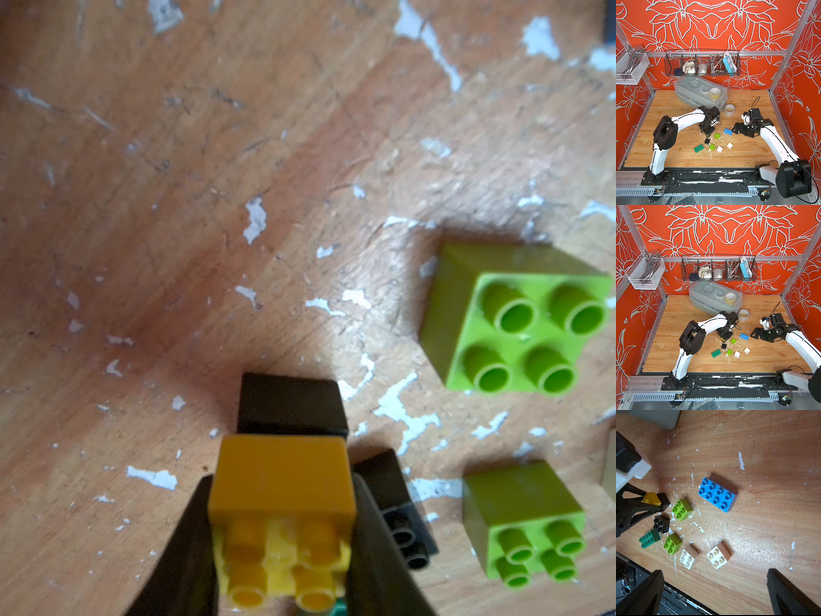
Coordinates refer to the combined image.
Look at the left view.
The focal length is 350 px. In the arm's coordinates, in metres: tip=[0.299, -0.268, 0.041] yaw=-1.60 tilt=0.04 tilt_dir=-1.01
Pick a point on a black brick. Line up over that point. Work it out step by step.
Black brick: pixel (289, 406)
Going straight down, the gripper lands at: (278, 494)
Error right in the image ~ 0.004 m
Error up in the image ~ 0.017 m
Image right, in the arm's axes = (cos(yaw), sin(yaw)) = (cos(-1.60), sin(-1.60)) = (-0.029, -1.000)
Image up, in the arm's axes = (-sin(yaw), cos(yaw)) = (1.000, -0.029)
Move = error right * image right + error up * image up = 0.004 * (-0.029, -1.000) + 0.017 * (1.000, -0.029) = (0.017, -0.004) m
Goal = tip + move = (0.299, -0.268) + (0.017, -0.004) = (0.316, -0.272) m
Length of the move = sqrt(0.017**2 + (-0.004)**2) = 0.017 m
Already lined up (within 0.02 m)? 0.017 < 0.02, so yes
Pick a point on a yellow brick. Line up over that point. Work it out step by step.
Yellow brick: pixel (282, 481)
Going straight down, the gripper lands at: (278, 494)
Error right in the image ~ 0.000 m
Error up in the image ~ 0.019 m
Image right, in the arm's axes = (cos(yaw), sin(yaw)) = (cos(-1.60), sin(-1.60)) = (-0.029, -1.000)
Image up, in the arm's axes = (-sin(yaw), cos(yaw)) = (1.000, -0.029)
Move = error right * image right + error up * image up = 0.000 * (-0.029, -1.000) + 0.019 * (1.000, -0.029) = (0.019, -0.001) m
Goal = tip + move = (0.299, -0.268) + (0.019, -0.001) = (0.318, -0.269) m
Length of the move = sqrt(0.019**2 + (-0.001)**2) = 0.019 m
Already lined up (within 0.02 m)? 0.019 < 0.02, so yes
